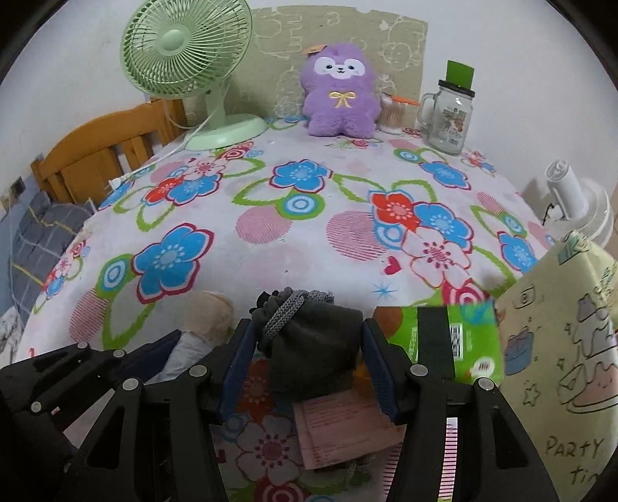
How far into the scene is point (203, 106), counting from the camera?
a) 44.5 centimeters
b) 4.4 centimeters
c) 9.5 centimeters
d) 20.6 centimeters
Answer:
a
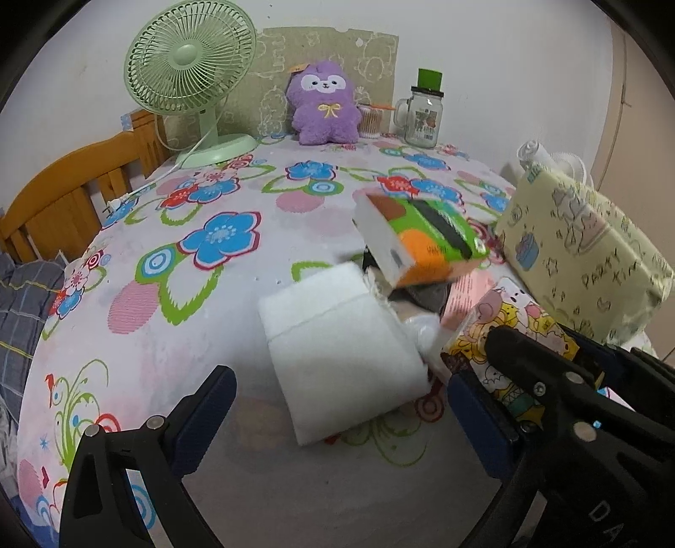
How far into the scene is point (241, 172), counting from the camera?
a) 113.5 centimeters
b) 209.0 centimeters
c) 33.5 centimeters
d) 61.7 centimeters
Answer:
c
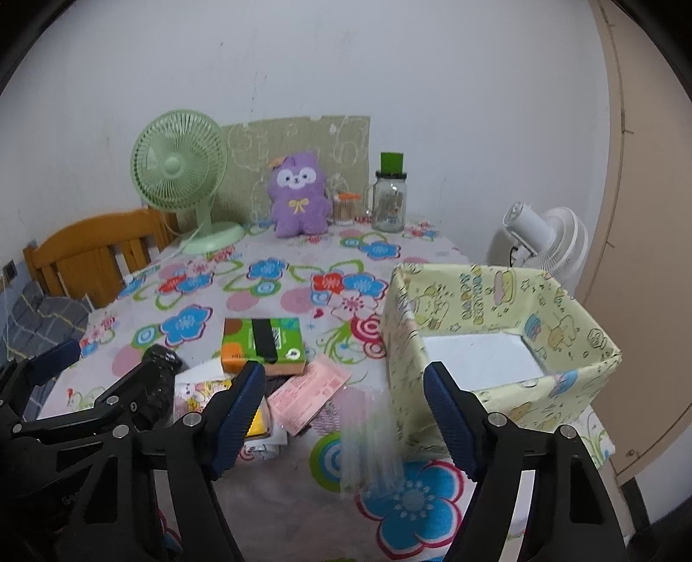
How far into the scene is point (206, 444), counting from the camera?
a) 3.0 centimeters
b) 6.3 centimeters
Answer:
b
